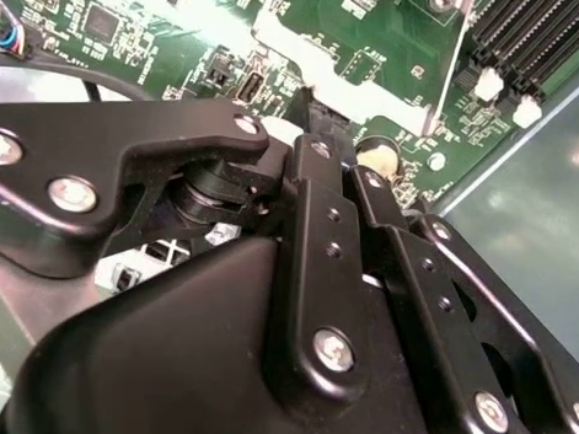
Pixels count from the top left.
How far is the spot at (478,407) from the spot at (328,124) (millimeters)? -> Estimated: 100 millimeters.
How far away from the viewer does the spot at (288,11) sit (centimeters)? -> Looks like 17.6 centimeters.
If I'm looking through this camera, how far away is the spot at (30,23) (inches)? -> I'd estimate 7.1 inches.
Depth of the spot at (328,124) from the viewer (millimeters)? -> Approximately 154 millimeters.
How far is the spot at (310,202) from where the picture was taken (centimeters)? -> Looks like 10.1 centimeters.
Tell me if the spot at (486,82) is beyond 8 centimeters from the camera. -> Yes
